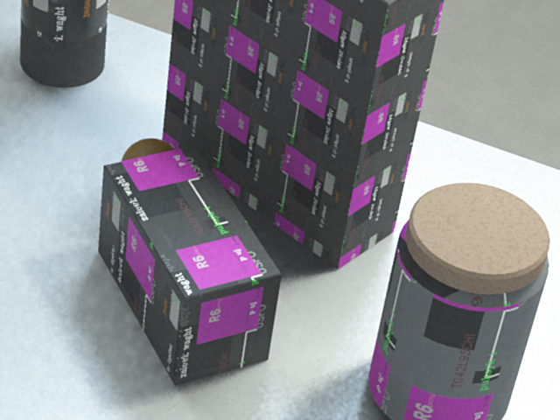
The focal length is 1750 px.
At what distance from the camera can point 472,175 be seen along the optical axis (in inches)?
47.38

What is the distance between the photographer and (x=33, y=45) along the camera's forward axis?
1.207m

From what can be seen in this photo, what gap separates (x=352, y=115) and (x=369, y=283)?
0.124 metres

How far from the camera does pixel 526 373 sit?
3.503ft

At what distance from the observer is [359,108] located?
3.396 feet

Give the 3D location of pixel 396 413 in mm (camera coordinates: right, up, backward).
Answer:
(67, -118, -1012)

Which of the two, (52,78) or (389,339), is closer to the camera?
(389,339)

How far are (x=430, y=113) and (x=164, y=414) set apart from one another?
1.825 meters

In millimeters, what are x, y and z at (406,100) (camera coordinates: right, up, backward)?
(77, 66, -1060)

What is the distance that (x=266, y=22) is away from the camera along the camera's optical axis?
1059 millimetres

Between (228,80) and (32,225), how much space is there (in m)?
0.155

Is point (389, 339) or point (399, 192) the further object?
point (399, 192)

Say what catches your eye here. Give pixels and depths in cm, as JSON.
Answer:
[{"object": "jar", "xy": [459, 304], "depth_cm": 94.1}]

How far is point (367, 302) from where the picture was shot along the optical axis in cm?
109.8

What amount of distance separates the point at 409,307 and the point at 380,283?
0.149 m

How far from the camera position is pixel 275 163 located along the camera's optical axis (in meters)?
1.113

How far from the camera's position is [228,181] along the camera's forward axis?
1156 millimetres

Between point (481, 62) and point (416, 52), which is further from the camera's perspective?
point (481, 62)
